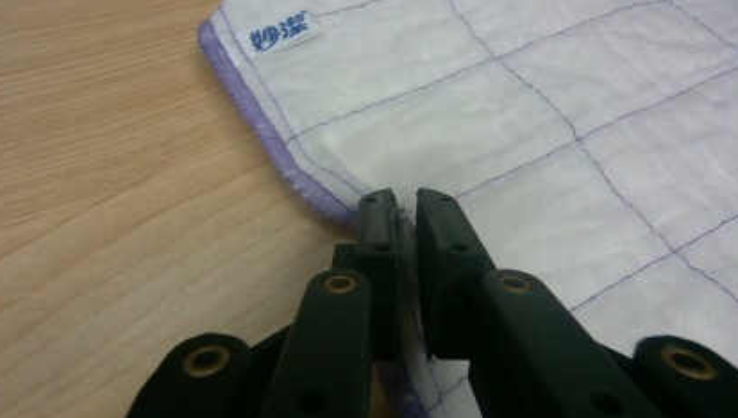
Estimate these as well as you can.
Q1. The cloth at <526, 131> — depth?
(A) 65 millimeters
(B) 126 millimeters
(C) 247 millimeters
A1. (B)

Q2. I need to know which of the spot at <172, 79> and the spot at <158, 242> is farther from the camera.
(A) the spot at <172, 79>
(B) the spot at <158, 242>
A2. (A)

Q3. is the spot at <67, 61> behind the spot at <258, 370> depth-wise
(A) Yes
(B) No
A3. (A)

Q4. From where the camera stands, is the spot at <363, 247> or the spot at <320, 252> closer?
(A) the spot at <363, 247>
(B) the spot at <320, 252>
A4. (A)

